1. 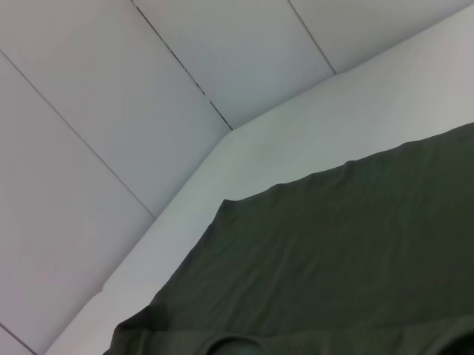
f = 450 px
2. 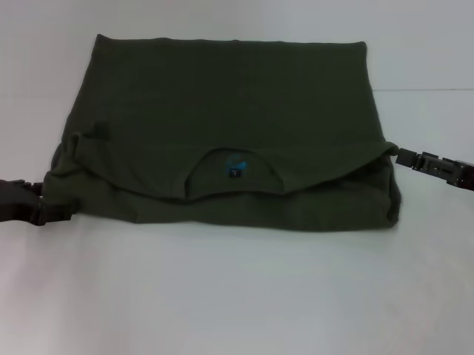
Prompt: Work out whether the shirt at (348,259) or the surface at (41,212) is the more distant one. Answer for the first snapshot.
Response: The surface at (41,212)

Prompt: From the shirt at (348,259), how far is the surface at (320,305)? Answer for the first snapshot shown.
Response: About 0.058 m

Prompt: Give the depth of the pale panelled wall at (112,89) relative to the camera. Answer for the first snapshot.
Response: About 1.104 m

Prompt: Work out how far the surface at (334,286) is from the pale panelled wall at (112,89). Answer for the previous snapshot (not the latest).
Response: About 0.848 m

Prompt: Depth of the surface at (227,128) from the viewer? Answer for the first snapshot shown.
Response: About 1.364 m

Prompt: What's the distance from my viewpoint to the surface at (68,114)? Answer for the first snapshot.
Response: About 1.006 m

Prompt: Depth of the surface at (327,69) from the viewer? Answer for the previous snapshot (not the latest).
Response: About 1.061 m

